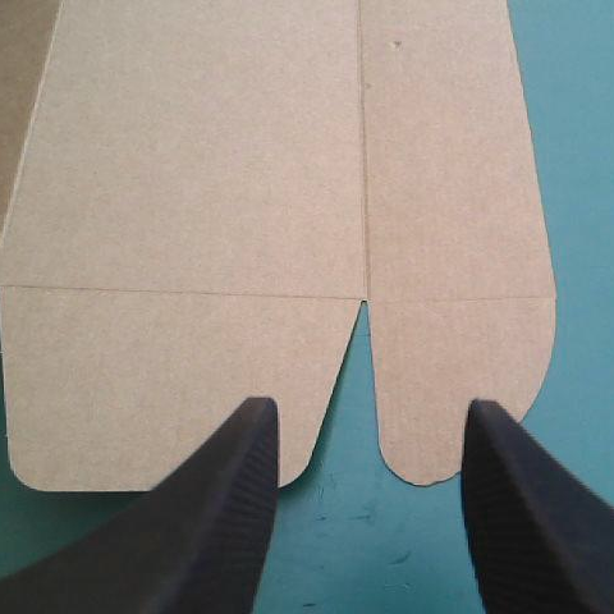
[INFO] remaining stroke from the jaw tips to the lid seen at (210,192) (millimetres): 247
[INFO] the lid seen at (210,192) left-right offset relative to the gripper (millimetres): 88 left
